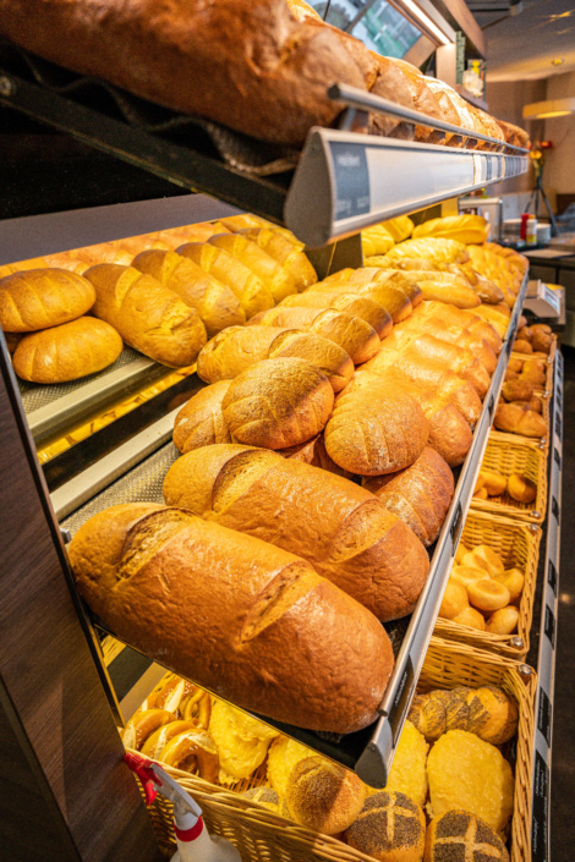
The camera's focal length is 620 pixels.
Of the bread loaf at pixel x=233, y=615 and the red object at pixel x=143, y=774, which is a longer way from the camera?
red object
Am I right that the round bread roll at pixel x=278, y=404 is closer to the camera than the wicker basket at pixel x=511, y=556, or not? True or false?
True.
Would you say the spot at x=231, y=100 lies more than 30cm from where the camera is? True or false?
True.
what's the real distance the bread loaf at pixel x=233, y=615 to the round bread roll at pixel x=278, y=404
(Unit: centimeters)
25.9
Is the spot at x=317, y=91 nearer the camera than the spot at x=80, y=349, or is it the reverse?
spot at x=317, y=91
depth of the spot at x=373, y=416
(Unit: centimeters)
71.7
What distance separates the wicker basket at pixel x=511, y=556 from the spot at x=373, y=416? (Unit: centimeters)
74.8
